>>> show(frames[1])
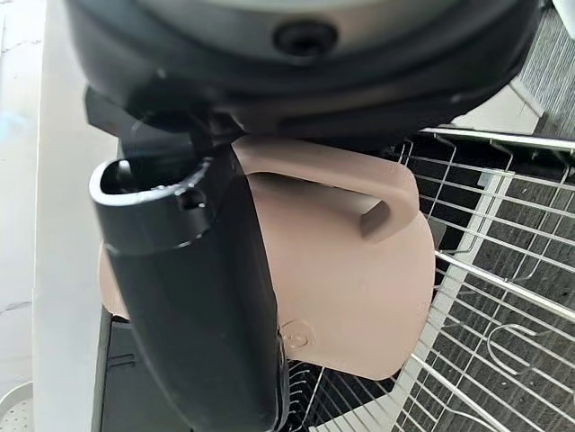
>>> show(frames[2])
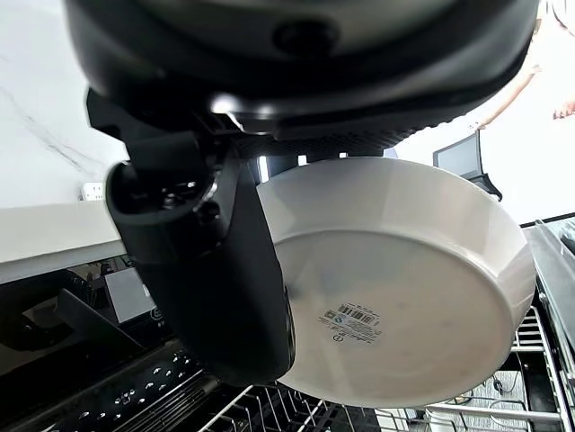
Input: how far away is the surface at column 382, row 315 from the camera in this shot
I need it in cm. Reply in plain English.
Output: The depth of the surface at column 382, row 315 is 11.8 centimetres.
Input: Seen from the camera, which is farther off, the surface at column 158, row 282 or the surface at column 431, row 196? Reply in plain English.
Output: Between the surface at column 158, row 282 and the surface at column 431, row 196, the one lying at greater depth is the surface at column 431, row 196.
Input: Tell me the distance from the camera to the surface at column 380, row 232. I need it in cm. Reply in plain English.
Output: The surface at column 380, row 232 has a depth from the camera of 8.8 centimetres.
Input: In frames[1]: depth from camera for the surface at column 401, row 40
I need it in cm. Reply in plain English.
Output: The surface at column 401, row 40 has a depth from the camera of 4.5 centimetres.
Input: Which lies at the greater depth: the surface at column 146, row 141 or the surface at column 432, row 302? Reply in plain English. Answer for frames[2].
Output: When the surface at column 146, row 141 and the surface at column 432, row 302 are compared by camera distance, the farther is the surface at column 432, row 302.
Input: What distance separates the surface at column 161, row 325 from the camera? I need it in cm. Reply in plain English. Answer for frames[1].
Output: From where the picture was taken, the surface at column 161, row 325 is about 6.1 centimetres away.
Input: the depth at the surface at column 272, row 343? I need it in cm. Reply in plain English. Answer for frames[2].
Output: The surface at column 272, row 343 has a depth from the camera of 7.4 centimetres.
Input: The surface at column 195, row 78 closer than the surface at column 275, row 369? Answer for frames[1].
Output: Yes.
